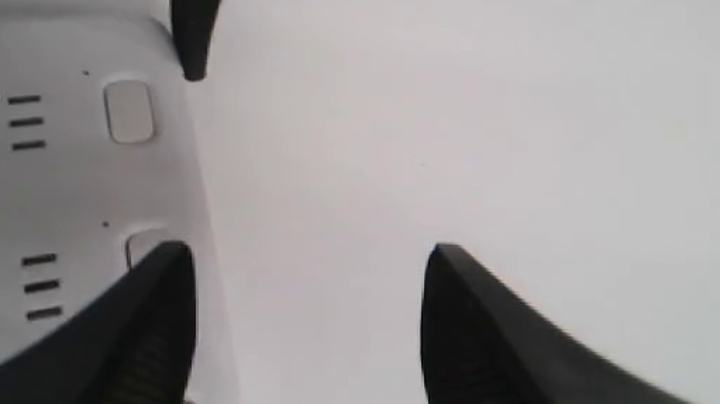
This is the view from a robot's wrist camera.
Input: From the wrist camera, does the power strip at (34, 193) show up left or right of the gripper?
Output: Left.
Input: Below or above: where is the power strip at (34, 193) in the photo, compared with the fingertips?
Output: Above.
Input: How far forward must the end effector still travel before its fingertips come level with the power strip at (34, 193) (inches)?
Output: 1.9 in.
